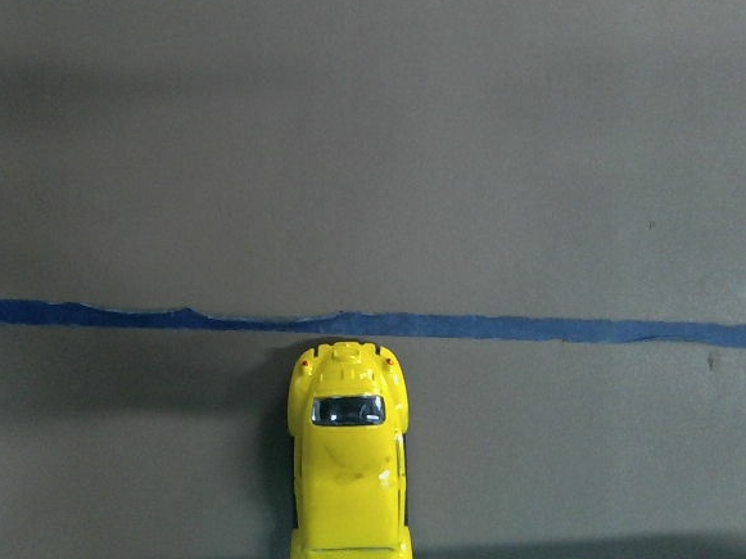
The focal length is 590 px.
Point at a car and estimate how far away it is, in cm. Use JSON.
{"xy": [348, 404], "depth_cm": 21.5}
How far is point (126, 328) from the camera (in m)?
0.248
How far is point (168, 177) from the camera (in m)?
0.248
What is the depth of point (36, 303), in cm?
24.7
